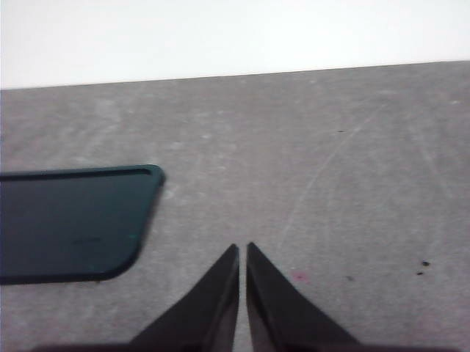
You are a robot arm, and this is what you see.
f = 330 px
Q: Horizontally speaking, is the flat dark tray located at (70,222) right of the tool tip? Return a boolean.
A: False
Q: What depth would a depth sensor at the camera report for the flat dark tray located at (70,222)?
A: Around 32.3 centimetres.
